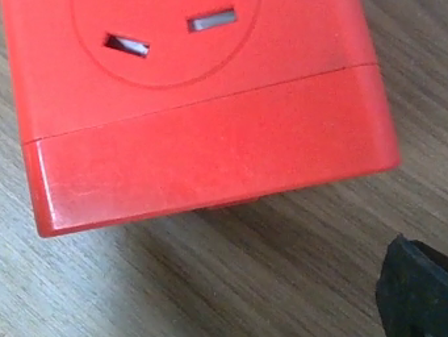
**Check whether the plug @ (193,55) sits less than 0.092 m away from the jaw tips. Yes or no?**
Yes

